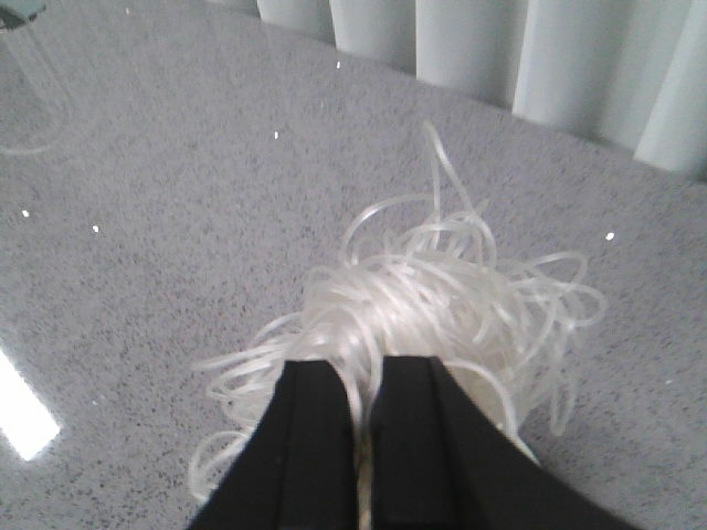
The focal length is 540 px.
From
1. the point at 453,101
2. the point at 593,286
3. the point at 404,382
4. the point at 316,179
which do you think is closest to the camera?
the point at 404,382

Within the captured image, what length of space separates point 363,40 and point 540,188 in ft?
1.04

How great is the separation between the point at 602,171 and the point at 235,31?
511mm

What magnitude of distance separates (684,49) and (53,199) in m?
0.59

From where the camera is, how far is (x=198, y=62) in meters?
0.70

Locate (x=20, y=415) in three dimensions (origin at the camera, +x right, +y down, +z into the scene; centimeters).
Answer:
(-24.4, 12.1, 40.6)

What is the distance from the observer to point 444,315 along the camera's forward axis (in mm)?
177

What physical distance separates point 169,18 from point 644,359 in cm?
74.8

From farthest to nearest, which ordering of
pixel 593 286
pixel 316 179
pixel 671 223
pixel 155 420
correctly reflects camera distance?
pixel 316 179 → pixel 671 223 → pixel 593 286 → pixel 155 420

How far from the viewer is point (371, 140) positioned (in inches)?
22.17

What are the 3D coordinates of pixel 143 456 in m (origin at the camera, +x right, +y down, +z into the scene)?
(-0.142, 0.140, 0.375)

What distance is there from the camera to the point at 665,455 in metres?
0.34

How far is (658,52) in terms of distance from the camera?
1.530 ft

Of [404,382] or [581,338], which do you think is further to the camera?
[581,338]

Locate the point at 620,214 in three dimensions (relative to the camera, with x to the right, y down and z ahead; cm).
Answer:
(22.8, -3.2, 46.3)

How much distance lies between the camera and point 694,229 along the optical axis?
44.5cm

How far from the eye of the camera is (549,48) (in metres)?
0.51

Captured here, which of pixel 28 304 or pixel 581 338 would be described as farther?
pixel 28 304

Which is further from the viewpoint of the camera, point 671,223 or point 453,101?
point 453,101

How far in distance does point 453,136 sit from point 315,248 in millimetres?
194

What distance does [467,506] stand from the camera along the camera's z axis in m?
0.07

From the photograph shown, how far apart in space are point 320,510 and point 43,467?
388mm

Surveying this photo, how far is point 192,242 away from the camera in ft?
1.63
